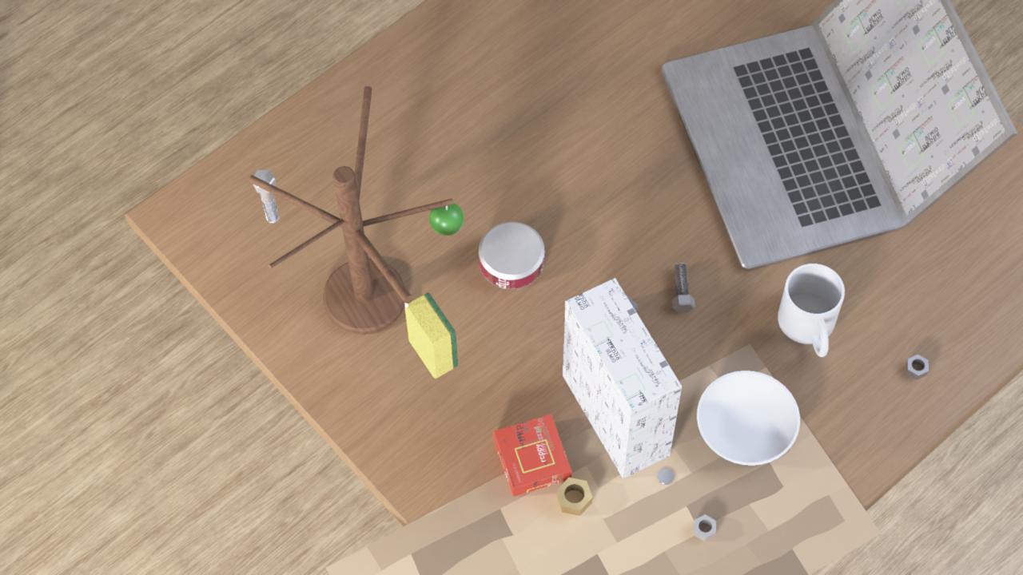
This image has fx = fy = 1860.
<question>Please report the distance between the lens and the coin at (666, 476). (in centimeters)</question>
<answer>228</answer>
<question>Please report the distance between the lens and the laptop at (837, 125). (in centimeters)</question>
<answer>250</answer>
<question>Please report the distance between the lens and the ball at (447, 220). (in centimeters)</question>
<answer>224</answer>
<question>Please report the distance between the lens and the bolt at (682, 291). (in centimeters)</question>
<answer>238</answer>
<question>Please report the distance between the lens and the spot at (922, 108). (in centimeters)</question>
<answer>241</answer>
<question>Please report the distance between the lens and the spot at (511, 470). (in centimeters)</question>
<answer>225</answer>
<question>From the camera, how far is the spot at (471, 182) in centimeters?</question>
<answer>248</answer>
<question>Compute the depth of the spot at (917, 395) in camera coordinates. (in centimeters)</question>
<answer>233</answer>
